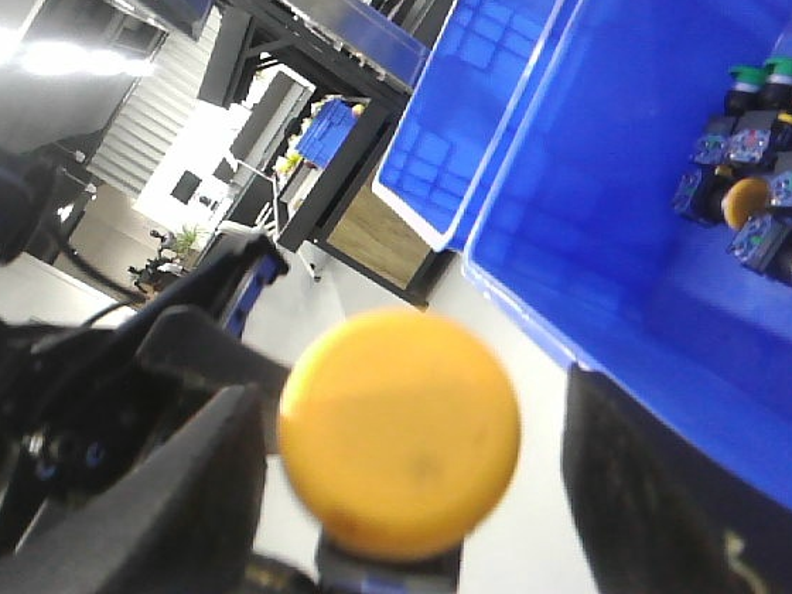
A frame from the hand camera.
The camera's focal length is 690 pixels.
Input: Hey, can you tell me whether the blue bin at (631, 290) is closer to the camera or farther from it than the yellow button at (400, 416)?
Output: farther
Input: To end up at the blue bin at (631, 290), should the yellow button be nudged left or right?
Output: right
Input: Check this for me: is the yellow button narrower than 0.02 metres?
Output: no
